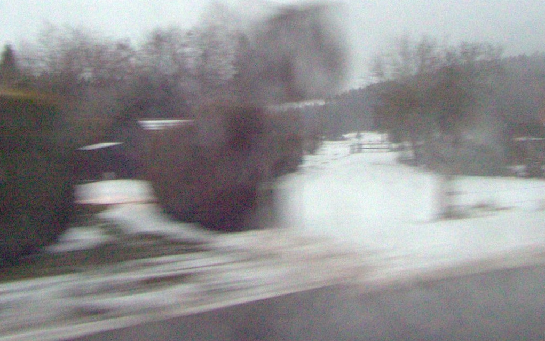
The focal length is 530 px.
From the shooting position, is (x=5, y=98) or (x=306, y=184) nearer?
(x=5, y=98)

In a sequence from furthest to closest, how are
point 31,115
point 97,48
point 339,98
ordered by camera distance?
point 97,48 > point 339,98 > point 31,115

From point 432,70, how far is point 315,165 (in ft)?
38.7

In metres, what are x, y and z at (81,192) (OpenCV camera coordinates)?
(-3.32, 0.38, 8.89)

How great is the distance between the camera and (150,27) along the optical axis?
6120cm

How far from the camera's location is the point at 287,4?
7.17 metres

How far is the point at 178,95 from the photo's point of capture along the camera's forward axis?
33.2 meters

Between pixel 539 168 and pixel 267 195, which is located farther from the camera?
pixel 539 168

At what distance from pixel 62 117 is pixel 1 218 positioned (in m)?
1.90

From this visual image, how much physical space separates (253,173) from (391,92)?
3345 centimetres

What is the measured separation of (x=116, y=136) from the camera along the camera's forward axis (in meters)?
31.3

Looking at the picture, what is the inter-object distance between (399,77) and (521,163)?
10.1 m

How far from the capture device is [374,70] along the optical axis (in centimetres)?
4030

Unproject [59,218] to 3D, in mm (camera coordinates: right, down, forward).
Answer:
(-3006, 657, 7235)

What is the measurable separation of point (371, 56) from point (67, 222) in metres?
36.4

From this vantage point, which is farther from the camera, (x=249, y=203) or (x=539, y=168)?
(x=539, y=168)

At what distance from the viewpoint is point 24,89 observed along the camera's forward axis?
6164 mm

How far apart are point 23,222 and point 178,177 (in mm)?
5451

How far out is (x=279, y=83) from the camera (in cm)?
731

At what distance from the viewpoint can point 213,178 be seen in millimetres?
8314

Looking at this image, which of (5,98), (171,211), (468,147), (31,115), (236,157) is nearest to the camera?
(5,98)

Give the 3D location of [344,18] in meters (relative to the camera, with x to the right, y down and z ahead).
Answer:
(0.92, -1.88, 6.77)

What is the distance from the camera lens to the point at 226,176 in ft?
26.3
